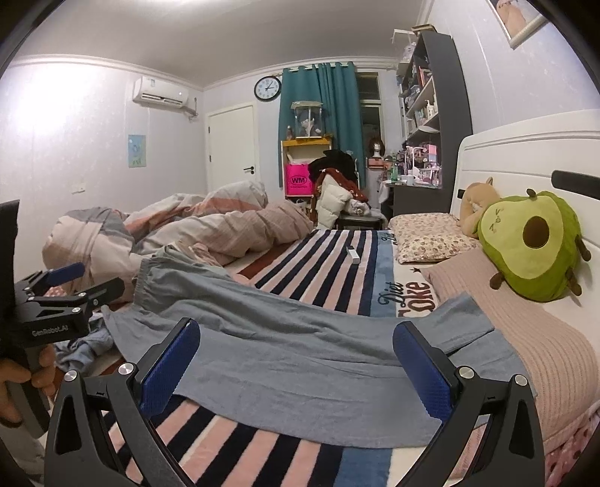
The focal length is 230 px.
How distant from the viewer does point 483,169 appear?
787 millimetres

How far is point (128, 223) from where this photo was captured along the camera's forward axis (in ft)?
2.42

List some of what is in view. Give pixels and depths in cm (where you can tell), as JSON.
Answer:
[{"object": "pants", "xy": [300, 348], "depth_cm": 43.2}, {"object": "avocado plush", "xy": [533, 244]}, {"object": "pink pillow", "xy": [543, 336]}]

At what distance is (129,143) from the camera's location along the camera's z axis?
1.96 meters

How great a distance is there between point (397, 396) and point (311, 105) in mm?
2940

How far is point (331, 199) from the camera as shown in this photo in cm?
198.0

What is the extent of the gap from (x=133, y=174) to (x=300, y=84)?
243.6 cm

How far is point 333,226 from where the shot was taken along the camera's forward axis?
202.5cm

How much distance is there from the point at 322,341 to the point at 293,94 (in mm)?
3178

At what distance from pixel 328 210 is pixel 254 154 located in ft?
5.91

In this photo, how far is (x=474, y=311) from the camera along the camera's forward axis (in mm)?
360

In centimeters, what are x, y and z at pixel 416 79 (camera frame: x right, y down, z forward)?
(105.7, -152.4, 135.8)

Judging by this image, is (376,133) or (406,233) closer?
(406,233)

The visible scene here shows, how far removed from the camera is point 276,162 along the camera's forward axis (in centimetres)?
309.5

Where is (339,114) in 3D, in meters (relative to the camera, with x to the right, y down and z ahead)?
(0.575, -1.795, 2.521)

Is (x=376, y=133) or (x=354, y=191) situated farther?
(x=376, y=133)

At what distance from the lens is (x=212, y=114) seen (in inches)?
121.21

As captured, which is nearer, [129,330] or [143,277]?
[129,330]
